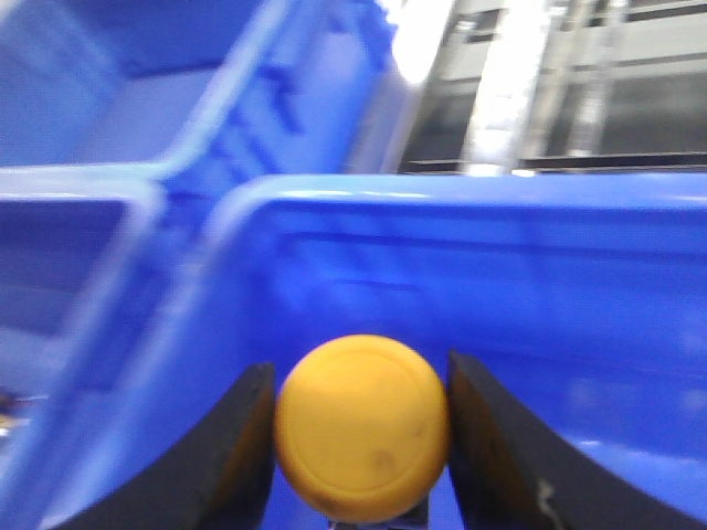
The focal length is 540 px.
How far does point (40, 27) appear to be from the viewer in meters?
0.626

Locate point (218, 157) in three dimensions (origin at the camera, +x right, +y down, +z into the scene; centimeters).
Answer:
(-8.3, -5.7, 32.1)

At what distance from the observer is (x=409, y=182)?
21.9 centimetres

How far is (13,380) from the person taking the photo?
437 millimetres

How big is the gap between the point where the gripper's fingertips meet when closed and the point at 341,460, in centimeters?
2.0

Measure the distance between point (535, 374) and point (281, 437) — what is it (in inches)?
9.48

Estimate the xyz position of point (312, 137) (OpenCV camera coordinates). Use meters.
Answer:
(-0.035, -0.089, 0.415)

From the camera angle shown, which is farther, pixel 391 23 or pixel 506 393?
pixel 391 23

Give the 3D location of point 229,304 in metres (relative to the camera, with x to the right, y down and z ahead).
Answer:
(-0.059, 0.023, 0.250)

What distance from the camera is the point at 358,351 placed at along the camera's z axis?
4.24 inches

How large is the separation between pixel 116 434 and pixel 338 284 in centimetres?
13.6

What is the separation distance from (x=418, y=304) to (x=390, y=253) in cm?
5.4

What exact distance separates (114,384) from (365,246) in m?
0.139

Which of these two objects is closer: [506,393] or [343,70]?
[506,393]

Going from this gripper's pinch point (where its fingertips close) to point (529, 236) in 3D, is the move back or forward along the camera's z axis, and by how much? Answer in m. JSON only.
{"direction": "forward", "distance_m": 0.093}

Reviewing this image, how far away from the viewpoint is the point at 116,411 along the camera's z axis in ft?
0.706

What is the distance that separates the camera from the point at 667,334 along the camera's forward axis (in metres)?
0.248

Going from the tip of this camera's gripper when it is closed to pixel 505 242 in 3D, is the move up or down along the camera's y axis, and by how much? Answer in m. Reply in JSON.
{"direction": "up", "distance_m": 0.036}

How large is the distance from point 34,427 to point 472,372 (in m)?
0.207

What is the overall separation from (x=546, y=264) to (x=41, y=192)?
0.282m

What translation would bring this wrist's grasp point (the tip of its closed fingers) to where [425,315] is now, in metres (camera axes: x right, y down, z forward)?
(0.038, 0.003, 0.191)

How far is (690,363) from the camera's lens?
0.268m

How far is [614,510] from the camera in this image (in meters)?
0.063

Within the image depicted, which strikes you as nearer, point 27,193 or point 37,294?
point 27,193

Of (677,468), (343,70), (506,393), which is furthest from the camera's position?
(343,70)

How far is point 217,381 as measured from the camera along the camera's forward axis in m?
0.247

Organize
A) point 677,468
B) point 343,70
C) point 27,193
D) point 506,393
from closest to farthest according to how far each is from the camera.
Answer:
point 506,393, point 677,468, point 27,193, point 343,70
